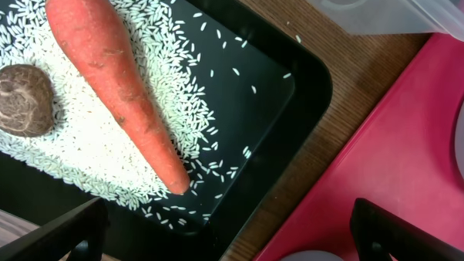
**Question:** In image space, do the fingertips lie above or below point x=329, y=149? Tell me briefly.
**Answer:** The fingertips appear below point x=329, y=149 in the 2D image.

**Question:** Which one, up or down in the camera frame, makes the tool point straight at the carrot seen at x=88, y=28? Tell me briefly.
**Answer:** I'd say up.

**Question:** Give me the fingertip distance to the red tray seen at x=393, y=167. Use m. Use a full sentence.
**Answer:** The fingertips are 0.192 m from the red tray seen at x=393, y=167.

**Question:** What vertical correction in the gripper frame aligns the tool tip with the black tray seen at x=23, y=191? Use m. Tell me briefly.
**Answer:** You'd move 0.048 m down.

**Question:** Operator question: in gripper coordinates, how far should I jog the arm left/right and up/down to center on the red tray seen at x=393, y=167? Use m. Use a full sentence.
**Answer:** The gripper should go 0.145 m to the right and 0.061 m down.

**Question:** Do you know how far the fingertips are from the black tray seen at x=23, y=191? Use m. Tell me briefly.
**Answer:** I estimate 0.167 m.

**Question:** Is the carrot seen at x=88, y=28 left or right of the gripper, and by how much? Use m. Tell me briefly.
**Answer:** It comes to 0.078 m to the left.

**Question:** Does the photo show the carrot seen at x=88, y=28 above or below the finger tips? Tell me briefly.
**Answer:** In the photo, the carrot seen at x=88, y=28 is above the finger tips.

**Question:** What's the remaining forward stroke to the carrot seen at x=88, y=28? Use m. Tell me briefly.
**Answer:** Approx. 0.074 m.

